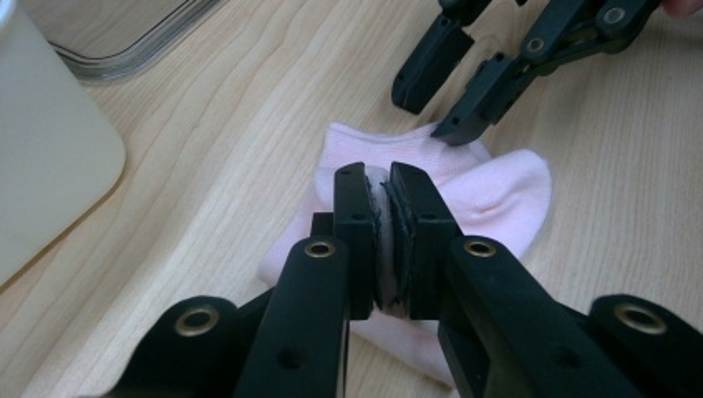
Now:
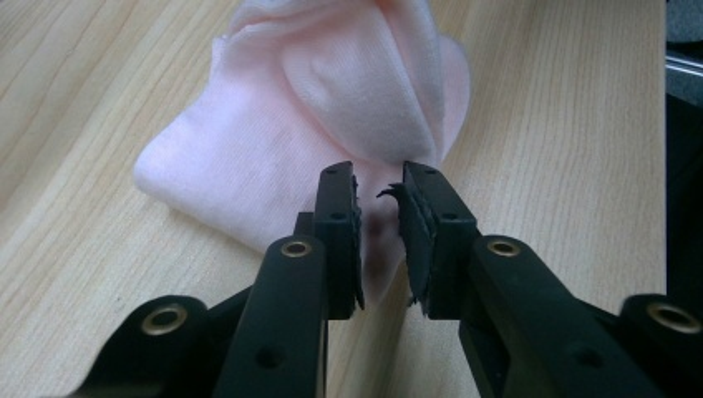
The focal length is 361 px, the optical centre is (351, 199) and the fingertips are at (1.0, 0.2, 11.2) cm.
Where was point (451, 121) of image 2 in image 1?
[528, 221]
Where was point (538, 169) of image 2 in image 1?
[602, 268]
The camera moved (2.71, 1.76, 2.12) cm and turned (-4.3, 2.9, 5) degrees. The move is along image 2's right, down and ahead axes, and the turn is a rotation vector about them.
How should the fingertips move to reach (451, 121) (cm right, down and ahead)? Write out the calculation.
Same point in image 1: (528, 221)
Lens distortion: small
Without the rotation = (528, 221) rotated by (4.3, -2.9, -5) degrees = (506, 179)
Disparity in y = 179 - 121 = 58 px
Pixels from centre = 179 - 199 = -20 px
Depth = (focal length * move down - pixels from centre * move ahead) / disparity = (361 * 1.76 - (-20) * 2.12) / 58 = (635.36 - (-42.4)) / 58 = 677.76 / 58 = 11.7 cm
Right of the camera = (x - centre x) * depth / focal length = (451 - 351) * 11.7 / 361 = 3.2 cm
Down from the camera = (y - centre y) * depth / focal length = (121 - 199) * 11.7 / 361 = -2.5 cm
Offset = (right, down, depth) - fingertips = (3.2, -2.5, 11.7) - (1.0, 0.2, 11.2) = (2.2, -2.7, 0.5) cm
Would the fingertips close on that exact spot? no
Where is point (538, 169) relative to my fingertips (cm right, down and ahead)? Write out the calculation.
Same point in image 1: (602, 268)
Lens distortion: small
Without the rotation = (602, 268) rotated by (4.3, -2.9, -5) degrees = (577, 218)
Disparity in y = 218 - 169 = 49 px
Pixels from centre = 218 - 199 = 19 px
Depth = (focal length * move down - pixels from centre * move ahead) / disparity = (361 * 1.76 - 19 * 2.12) / 49 = (635.36 - 40.28) / 49 = 595.08 / 49 = 12.1 cm
Right of the camera = (x - centre x) * depth / focal length = (538 - 351) * 12.1 / 361 = 6.3 cm
Down from the camera = (y - centre y) * depth / focal length = (169 - 199) * 12.1 / 361 = -1.0 cm
Offset = (right, down, depth) - fingertips = (6.3, -1.0, 12.1) - (1.0, 0.2, 11.2) = (5.3, -1.2, 0.9) cm
Would the fingertips close on that exact spot? no
